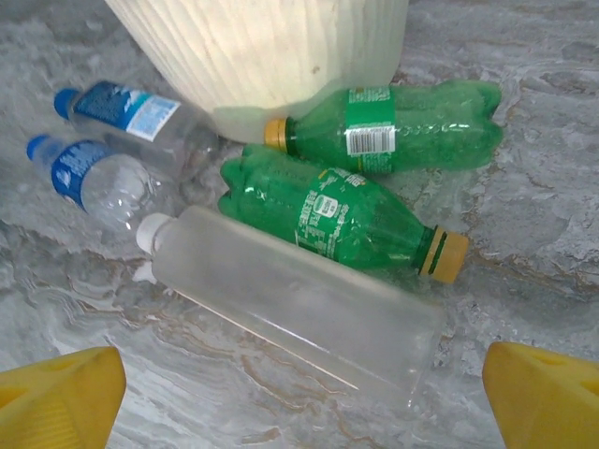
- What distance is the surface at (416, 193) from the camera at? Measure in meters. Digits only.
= 0.272
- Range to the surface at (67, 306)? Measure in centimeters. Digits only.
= 28.6
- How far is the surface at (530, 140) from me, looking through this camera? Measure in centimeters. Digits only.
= 27.2
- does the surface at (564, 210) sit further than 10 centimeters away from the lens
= yes
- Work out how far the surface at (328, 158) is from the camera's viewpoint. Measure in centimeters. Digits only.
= 25.3
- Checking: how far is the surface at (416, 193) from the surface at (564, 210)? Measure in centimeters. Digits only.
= 9.7
